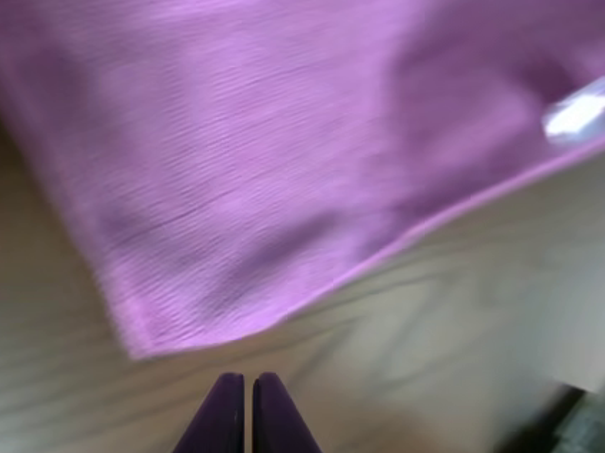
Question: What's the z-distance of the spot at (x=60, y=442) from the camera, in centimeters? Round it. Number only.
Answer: 15

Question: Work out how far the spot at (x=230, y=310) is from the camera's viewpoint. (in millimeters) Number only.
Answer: 187

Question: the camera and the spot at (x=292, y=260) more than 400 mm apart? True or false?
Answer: False.

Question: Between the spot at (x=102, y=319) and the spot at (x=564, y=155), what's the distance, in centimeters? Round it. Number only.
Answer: 21

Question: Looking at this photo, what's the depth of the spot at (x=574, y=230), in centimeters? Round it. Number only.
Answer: 53

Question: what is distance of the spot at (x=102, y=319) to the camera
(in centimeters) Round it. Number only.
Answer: 16

